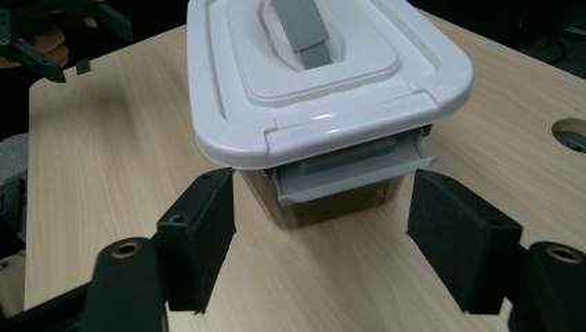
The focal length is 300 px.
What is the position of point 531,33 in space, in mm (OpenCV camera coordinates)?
(1171, -651, 1457)

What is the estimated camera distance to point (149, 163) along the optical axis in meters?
0.342

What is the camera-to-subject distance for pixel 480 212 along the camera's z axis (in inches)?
2.82

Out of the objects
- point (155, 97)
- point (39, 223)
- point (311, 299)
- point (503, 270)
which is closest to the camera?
point (503, 270)

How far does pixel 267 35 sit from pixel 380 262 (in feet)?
0.651

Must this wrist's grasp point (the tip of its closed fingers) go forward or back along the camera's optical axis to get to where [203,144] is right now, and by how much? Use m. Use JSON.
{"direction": "forward", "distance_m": 0.046}

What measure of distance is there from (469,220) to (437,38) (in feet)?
0.530

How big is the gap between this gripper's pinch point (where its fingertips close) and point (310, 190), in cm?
5.0

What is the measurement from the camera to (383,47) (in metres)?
0.195

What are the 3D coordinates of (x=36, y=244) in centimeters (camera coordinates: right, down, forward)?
(-25.1, 7.6, 29.3)

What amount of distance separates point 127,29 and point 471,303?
397 mm

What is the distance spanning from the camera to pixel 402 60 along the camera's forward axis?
0.631ft

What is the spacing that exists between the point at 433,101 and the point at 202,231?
0.455 ft

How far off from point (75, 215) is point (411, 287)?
32.9cm

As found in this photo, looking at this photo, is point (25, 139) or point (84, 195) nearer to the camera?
point (84, 195)

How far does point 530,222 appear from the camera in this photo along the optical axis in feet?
0.803

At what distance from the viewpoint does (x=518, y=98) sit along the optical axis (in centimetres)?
33.4

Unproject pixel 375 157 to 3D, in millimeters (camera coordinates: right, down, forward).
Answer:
(48, -6, 174)

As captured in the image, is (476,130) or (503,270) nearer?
(503,270)

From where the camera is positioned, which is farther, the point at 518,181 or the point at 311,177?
the point at 518,181

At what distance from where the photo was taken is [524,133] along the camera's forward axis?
0.994ft

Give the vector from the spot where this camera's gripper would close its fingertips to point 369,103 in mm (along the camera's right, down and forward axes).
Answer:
(34, -44, 54)

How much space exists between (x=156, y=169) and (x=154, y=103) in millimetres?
128

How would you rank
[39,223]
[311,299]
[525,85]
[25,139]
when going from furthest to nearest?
[25,139], [525,85], [39,223], [311,299]

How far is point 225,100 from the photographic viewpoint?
18.5cm

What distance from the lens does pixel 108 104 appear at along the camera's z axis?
0.427m

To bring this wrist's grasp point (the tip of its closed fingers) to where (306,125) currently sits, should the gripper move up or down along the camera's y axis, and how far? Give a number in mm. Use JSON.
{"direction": "up", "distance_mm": 30}
